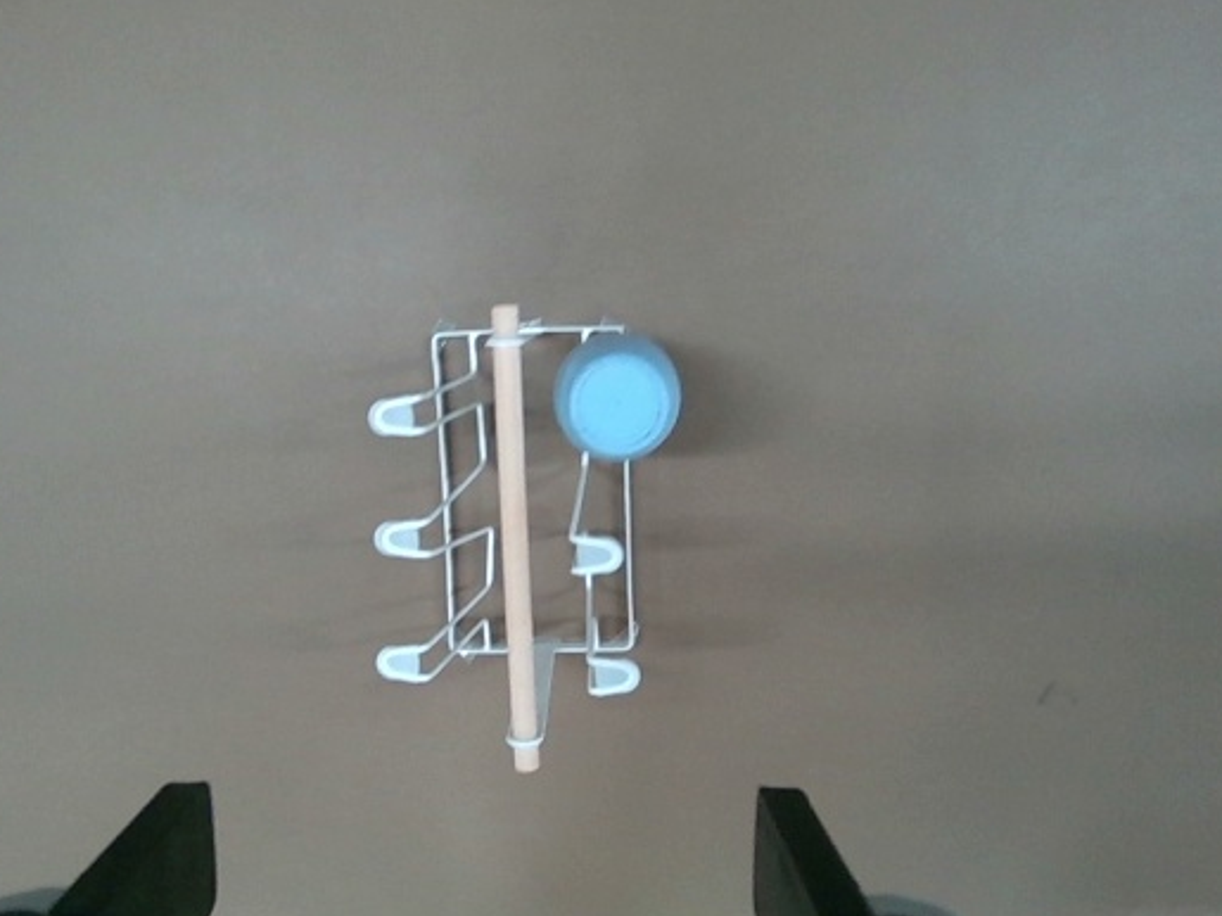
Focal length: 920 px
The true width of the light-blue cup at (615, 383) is 6.7 centimeters.
